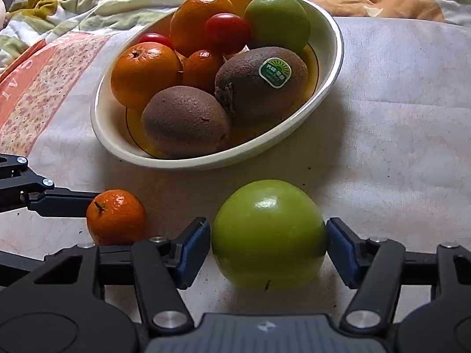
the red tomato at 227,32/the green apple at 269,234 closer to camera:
the green apple
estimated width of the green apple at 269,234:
46 mm
